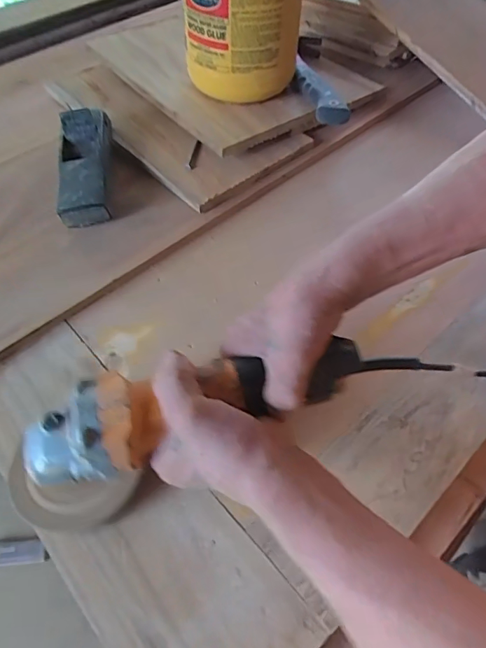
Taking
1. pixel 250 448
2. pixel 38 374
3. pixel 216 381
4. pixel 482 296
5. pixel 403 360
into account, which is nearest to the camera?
pixel 250 448

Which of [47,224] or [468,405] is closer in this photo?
[468,405]

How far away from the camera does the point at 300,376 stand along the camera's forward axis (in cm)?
32.0

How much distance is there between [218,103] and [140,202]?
19.0 cm

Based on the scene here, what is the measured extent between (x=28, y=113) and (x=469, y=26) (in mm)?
706

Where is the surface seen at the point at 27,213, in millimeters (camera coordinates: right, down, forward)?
(-287, -148, 589)

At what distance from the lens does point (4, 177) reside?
2.078ft

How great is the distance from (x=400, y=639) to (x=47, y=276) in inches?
18.85

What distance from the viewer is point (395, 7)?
676mm

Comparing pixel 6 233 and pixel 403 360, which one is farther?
pixel 6 233

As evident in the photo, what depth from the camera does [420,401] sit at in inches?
16.59

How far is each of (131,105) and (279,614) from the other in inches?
27.15

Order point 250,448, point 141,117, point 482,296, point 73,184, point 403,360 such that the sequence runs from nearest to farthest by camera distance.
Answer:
1. point 250,448
2. point 403,360
3. point 482,296
4. point 73,184
5. point 141,117

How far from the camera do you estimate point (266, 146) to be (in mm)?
615

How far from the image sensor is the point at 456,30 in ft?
2.196

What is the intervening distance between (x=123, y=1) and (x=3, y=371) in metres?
0.887

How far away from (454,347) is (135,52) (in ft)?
2.291

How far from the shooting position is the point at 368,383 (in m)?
0.432

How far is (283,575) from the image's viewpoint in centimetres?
34.5

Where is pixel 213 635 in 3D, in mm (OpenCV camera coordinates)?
(-22, 229, 325)

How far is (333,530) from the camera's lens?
0.890 feet

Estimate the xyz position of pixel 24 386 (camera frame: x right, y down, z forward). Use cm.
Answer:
(-22.1, 6.3, 44.6)

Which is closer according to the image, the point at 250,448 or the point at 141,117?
the point at 250,448
